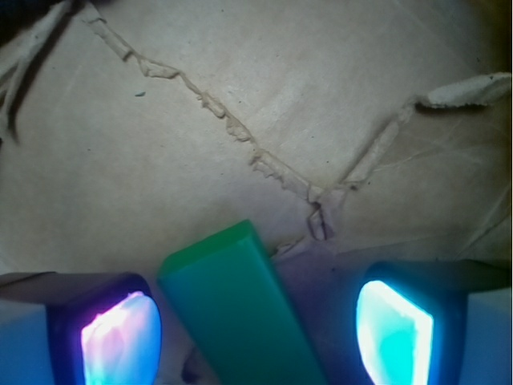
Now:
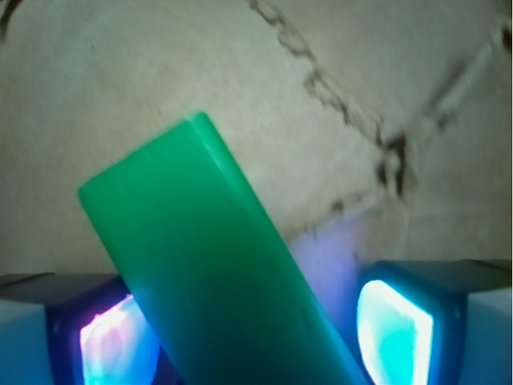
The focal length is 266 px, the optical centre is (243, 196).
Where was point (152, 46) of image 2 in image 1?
[135, 146]
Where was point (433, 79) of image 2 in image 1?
[355, 143]
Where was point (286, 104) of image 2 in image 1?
[237, 180]
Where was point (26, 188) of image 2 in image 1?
[67, 252]
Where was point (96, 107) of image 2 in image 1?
[104, 195]
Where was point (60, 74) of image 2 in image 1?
[73, 172]
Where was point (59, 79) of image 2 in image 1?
[73, 175]
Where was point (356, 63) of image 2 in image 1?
[289, 141]
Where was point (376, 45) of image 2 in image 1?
[306, 123]
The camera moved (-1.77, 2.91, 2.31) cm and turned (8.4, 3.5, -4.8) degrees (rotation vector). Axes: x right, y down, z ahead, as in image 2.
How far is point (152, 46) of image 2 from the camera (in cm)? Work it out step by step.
In image 1: (135, 146)
Lens distortion: small
Corrected for the turn = (135, 146) rotated by (-8.4, -3.5, 4.8) degrees = (121, 175)
Shift in y = 175 − 46 = 129 px
Pixels from centre = 175 − 196 = -21 px
Depth = (focal length × move down − pixels from centre × move ahead) ÷ shift = (266 × 2.91 − (-21) × 2.31) ÷ 129 = (774.06 − (-48.51)) ÷ 129 = 822.57 ÷ 129 = 6.4 cm
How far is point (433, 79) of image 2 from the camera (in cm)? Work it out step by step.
In image 1: (355, 143)
Lens distortion: too large to triangulate
Depth ≈ 6.5 cm
